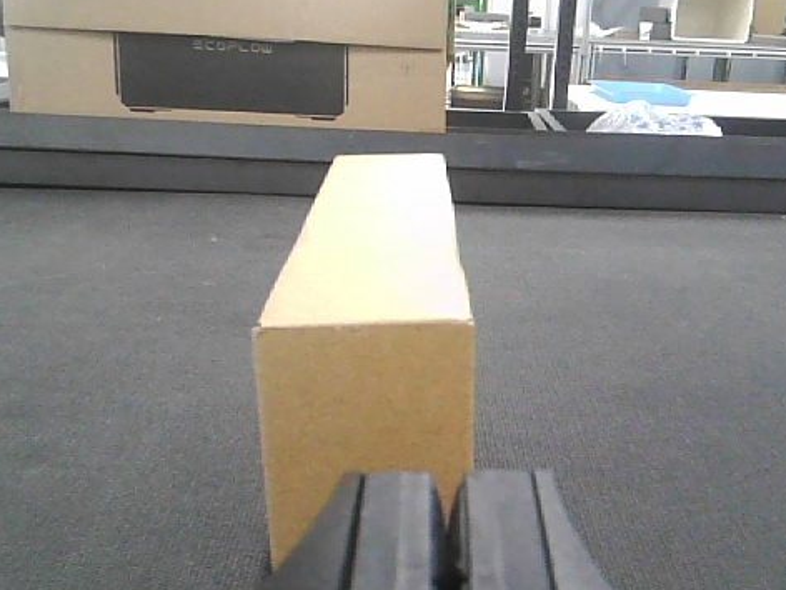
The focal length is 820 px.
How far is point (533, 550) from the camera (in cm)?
9.6
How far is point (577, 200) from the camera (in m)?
0.915
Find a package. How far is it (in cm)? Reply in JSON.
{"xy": [370, 345], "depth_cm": 20.4}
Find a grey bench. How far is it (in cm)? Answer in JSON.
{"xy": [751, 410], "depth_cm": 48.7}
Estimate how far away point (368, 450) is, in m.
0.215
